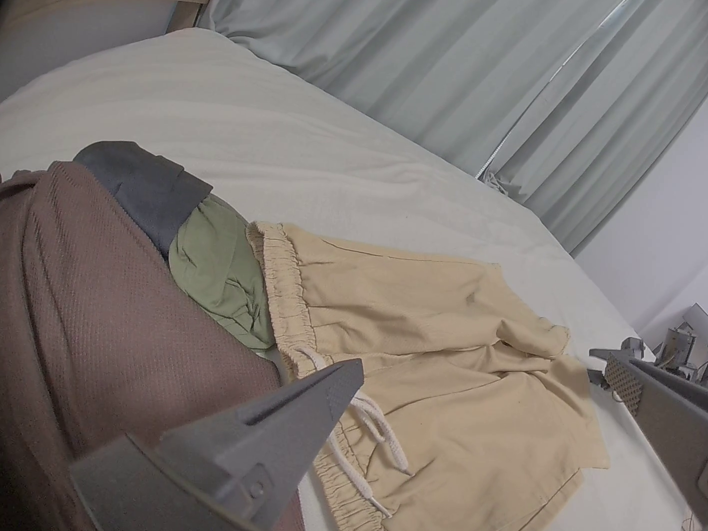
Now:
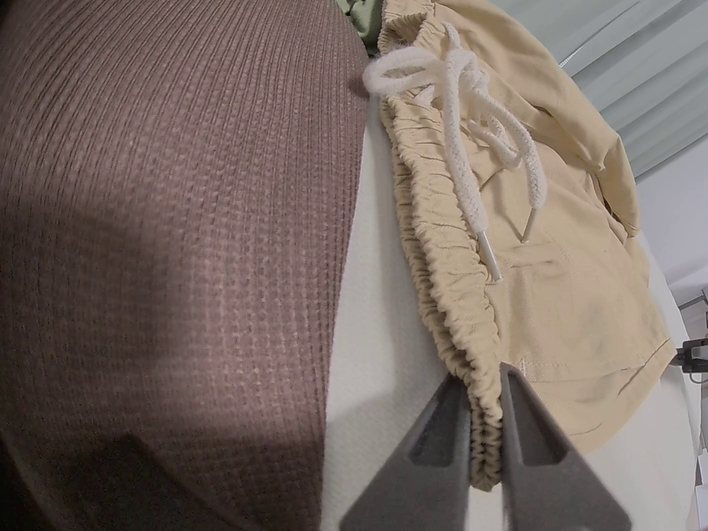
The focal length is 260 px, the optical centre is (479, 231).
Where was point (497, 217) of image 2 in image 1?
[387, 469]
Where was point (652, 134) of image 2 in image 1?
[592, 192]
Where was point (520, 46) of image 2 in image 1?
[384, 318]
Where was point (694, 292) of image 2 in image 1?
[676, 320]
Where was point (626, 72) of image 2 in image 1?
[552, 148]
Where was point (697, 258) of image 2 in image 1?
[668, 290]
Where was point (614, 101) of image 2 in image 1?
[548, 176]
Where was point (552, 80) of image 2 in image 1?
[415, 333]
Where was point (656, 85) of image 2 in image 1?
[583, 150]
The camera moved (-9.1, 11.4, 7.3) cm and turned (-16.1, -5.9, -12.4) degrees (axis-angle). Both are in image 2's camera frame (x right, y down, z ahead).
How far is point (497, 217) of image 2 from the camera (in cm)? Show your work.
In image 1: (387, 469)
Lens distortion: too large to triangulate
Depth ≈ 12.0 cm
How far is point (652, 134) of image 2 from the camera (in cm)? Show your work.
In image 1: (592, 192)
Lens distortion: too large to triangulate
Depth ≈ 154.4 cm
